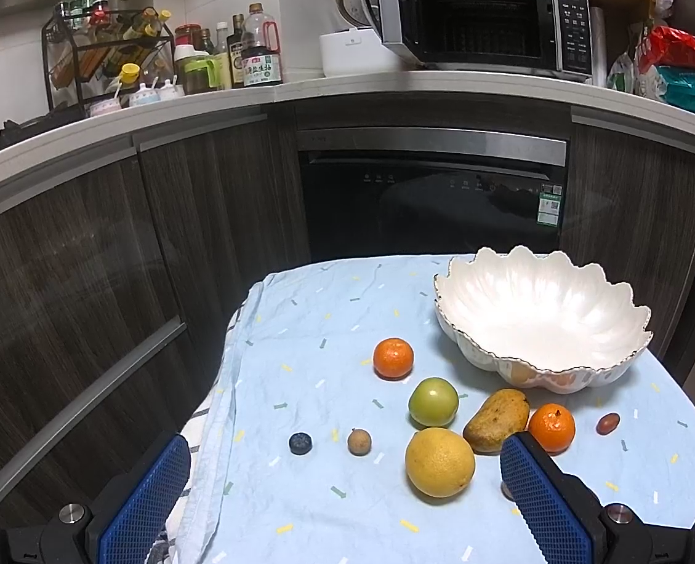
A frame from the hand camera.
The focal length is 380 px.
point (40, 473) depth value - 0.38 m.
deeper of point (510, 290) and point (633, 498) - Point (510, 290).
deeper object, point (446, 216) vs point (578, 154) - Point (446, 216).
